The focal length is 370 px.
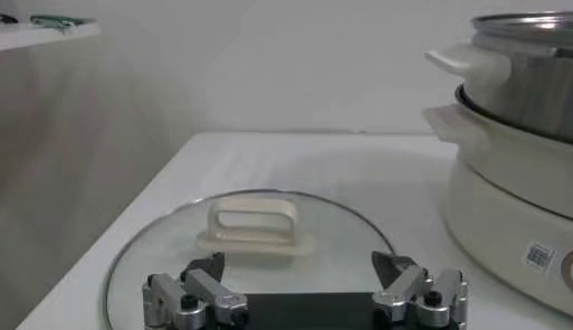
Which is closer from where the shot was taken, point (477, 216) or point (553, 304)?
point (553, 304)

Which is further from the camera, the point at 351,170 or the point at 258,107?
the point at 258,107

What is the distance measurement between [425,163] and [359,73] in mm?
201

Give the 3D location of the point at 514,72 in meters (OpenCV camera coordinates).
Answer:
(0.172, -0.070, 0.279)

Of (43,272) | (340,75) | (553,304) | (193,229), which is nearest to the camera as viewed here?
(553,304)

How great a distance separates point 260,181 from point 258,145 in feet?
0.457

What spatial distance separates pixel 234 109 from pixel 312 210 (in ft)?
1.103

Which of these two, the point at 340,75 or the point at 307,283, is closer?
the point at 307,283

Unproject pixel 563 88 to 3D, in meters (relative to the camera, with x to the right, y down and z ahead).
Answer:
(0.187, -0.051, 0.249)

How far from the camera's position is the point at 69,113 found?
2.468ft

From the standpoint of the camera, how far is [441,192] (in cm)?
49.7

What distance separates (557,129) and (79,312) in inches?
16.05

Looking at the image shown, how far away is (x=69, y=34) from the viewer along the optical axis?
0.497m

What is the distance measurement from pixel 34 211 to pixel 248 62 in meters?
0.649

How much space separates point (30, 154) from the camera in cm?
80.3

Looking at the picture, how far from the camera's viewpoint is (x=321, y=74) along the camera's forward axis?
668 millimetres

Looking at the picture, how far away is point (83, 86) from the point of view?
2.380 ft

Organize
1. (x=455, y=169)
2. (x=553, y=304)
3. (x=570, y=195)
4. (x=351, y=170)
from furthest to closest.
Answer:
(x=351, y=170) → (x=455, y=169) → (x=553, y=304) → (x=570, y=195)

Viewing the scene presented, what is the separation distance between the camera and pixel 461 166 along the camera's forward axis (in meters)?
0.363

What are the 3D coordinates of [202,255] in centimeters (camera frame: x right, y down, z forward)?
(-8.8, 9.5, 38.3)

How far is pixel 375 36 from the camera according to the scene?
0.633m

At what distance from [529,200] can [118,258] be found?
0.384 meters

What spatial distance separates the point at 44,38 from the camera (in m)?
0.460
